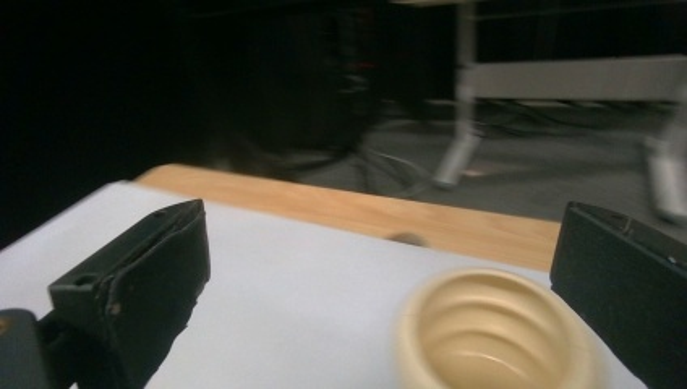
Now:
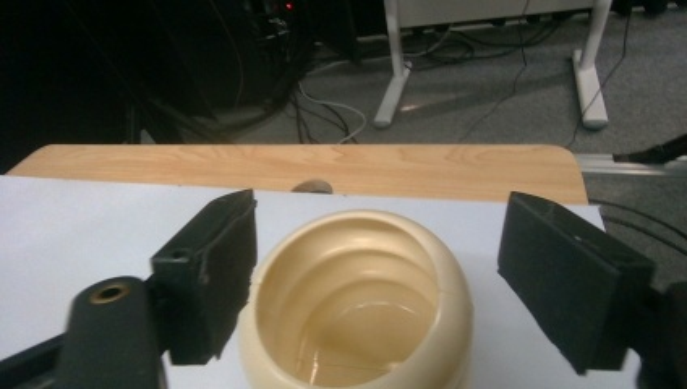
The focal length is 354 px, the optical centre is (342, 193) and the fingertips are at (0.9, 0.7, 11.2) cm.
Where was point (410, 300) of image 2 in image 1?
[519, 361]
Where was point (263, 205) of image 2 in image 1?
[365, 247]
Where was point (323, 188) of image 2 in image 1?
[419, 242]
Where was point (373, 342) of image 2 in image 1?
out of view
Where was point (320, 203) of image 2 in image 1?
[423, 255]
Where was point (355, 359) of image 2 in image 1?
out of view
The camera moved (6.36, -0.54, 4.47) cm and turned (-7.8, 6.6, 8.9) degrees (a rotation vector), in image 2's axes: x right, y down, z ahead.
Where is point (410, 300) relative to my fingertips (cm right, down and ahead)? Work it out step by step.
In image 1: (519, 361)
Lens distortion: small
Corrected for the turn = (519, 361) rotated by (7.8, -6.6, -8.9) degrees = (482, 276)
Disparity in x = 482 - 410 = 72 px
Pixels from centre = 482 - 342 = 140 px
Depth = (focal length * move right - pixels from centre * move ahead) / disparity = (354 * 6.36 - 140 * 4.47) / 72 = (2251.44 - 625.8) / 72 = 1625.64 / 72 = 22.6 cm
Right of the camera = (x - centre x) * depth / focal length = (410 - 342) * 22.6 / 354 = 4.3 cm
Down from the camera = (y - centre y) * depth / focal length = (300 - 193) * 22.6 / 354 = 6.8 cm
Offset = (right, down, depth) - fingertips = (4.3, 6.8, 22.6) - (0.9, 0.7, 11.2) = (3.4, 6.1, 11.4) cm
Between the fingers? no
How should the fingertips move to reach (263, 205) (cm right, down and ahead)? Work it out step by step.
In image 1: (365, 247)
Lens distortion: small
Corrected for the turn = (365, 247) rotated by (7.8, -6.6, -8.9) degrees = (329, 197)
Disparity in x = 329 - 263 = 66 px
Pixels from centre = 329 - 342 = -13 px
Depth = (focal length * move right - pixels from centre * move ahead) / disparity = (354 * 6.36 - (-13) * 4.47) / 66 = (2251.44 - (-58.11)) / 66 = 2309.55 / 66 = 35.0 cm
Right of the camera = (x - centre x) * depth / focal length = (263 - 342) * 35.0 / 354 = -7.8 cm
Down from the camera = (y - centre y) * depth / focal length = (205 - 193) * 35.0 / 354 = 1.2 cm
Offset = (right, down, depth) - fingertips = (-7.8, 1.2, 35.0) - (0.9, 0.7, 11.2) = (-8.7, 0.5, 23.8) cm
Between the fingers? no
